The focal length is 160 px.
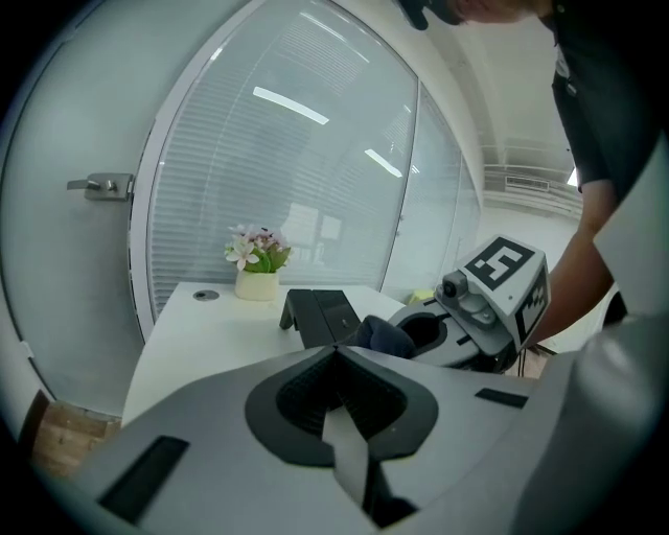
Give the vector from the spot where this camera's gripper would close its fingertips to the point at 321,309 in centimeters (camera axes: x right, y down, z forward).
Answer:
(-2.9, 1.5, 15.2)

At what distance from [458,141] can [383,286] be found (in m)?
1.857

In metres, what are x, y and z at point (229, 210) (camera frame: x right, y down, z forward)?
(-0.319, -0.180, 0.417)

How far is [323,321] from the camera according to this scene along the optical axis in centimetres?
24.4

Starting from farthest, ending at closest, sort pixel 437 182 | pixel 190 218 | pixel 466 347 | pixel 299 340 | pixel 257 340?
pixel 437 182 → pixel 190 218 → pixel 299 340 → pixel 257 340 → pixel 466 347

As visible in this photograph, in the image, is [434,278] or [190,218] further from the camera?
[434,278]

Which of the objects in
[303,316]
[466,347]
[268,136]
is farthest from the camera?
[268,136]

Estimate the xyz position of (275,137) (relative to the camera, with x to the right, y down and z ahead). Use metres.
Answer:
(-0.193, -0.436, 0.415)

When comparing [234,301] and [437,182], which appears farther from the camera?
[437,182]

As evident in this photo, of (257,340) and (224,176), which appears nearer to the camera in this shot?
(257,340)

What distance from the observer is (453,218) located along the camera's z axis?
139.2 centimetres

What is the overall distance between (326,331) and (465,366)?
0.180 m

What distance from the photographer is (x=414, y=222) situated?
95.9cm

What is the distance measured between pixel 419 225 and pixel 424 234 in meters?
0.127

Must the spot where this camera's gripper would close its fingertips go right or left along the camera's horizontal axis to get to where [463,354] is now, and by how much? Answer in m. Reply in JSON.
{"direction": "right", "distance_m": 0.098}

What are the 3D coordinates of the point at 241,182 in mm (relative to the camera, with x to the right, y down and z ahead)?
(-282, -268, 411)

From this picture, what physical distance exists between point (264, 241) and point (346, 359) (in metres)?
0.396

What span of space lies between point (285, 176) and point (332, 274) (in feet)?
1.444

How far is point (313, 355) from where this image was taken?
92mm

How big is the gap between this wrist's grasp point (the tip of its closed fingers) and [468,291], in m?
0.132

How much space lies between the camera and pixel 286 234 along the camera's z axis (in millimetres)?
545

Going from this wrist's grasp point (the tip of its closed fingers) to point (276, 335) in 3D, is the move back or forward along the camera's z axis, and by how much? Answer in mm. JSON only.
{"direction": "forward", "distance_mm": 179}

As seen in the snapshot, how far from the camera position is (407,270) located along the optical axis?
1051mm

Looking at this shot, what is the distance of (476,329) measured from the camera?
107 mm

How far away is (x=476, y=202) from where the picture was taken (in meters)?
1.906

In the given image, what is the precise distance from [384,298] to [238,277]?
1.913ft

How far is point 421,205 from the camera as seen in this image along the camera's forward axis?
0.971 meters
